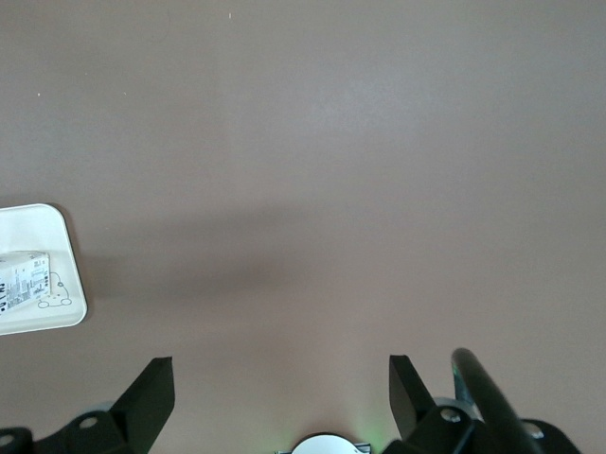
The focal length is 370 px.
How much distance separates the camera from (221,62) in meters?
0.57

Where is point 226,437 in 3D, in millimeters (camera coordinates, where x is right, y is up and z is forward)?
(-152, -406, 705)

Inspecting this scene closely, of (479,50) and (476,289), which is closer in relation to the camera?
(479,50)

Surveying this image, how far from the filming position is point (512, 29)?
22.11 inches

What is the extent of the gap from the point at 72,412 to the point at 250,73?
704 millimetres

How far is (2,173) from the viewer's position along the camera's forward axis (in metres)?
0.60

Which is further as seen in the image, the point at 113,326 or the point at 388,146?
the point at 113,326

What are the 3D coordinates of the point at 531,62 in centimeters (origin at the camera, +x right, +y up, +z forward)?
(35.7, 26.1, 57.1)

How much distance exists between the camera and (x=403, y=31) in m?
0.56

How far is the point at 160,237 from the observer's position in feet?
2.04

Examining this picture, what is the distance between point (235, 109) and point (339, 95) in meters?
0.17

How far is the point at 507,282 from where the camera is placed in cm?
64.6

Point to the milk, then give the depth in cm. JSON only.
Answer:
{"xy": [27, 283], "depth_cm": 57.9}

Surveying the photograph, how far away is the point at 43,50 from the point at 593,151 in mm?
895

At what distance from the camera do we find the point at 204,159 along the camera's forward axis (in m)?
0.60

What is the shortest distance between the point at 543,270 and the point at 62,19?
34.87 inches

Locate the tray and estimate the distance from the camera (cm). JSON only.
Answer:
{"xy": [39, 223], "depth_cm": 61.3}

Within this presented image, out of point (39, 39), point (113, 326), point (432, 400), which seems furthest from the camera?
point (113, 326)

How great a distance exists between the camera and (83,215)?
61.4 centimetres
